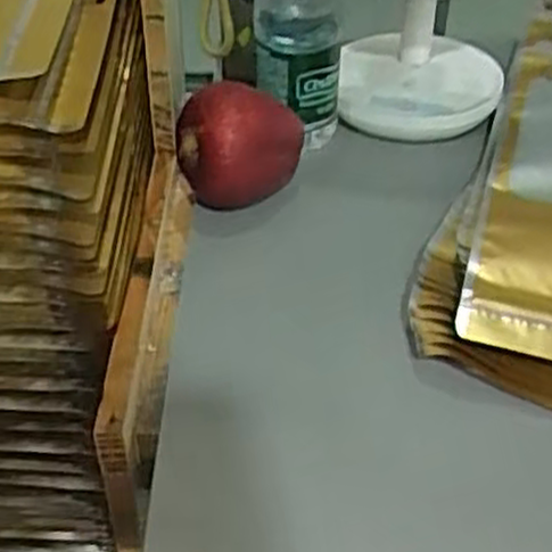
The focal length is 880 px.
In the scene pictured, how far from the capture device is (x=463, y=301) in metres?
0.47

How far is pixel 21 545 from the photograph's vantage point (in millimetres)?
629

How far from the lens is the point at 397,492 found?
445mm

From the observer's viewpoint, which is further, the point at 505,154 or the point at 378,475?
the point at 505,154

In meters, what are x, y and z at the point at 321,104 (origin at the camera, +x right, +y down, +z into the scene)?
(0.032, -0.121, 0.635)

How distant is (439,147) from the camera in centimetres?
65.4

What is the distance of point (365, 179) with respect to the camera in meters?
0.61

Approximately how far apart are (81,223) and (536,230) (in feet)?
0.86

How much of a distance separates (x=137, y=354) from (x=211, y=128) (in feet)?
0.48

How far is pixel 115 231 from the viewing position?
0.49 meters

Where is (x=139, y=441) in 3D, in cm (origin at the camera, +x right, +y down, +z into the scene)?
(-7.4, 8.9, 47.1)

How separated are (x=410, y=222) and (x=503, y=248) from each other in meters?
0.07

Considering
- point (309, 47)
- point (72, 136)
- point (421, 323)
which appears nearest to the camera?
point (72, 136)

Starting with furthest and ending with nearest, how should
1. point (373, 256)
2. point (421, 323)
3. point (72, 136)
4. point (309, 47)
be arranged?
point (309, 47) > point (373, 256) > point (421, 323) > point (72, 136)

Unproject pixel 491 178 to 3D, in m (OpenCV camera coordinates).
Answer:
(0.141, -0.064, 0.591)

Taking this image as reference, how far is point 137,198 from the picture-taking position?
0.57 meters

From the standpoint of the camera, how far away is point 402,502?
0.44 m

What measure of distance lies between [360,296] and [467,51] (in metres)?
0.29

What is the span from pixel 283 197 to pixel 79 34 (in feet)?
0.63

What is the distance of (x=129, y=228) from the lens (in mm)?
534

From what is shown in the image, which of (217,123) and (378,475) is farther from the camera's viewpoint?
(217,123)

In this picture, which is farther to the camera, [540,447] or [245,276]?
[245,276]

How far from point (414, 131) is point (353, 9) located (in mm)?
98
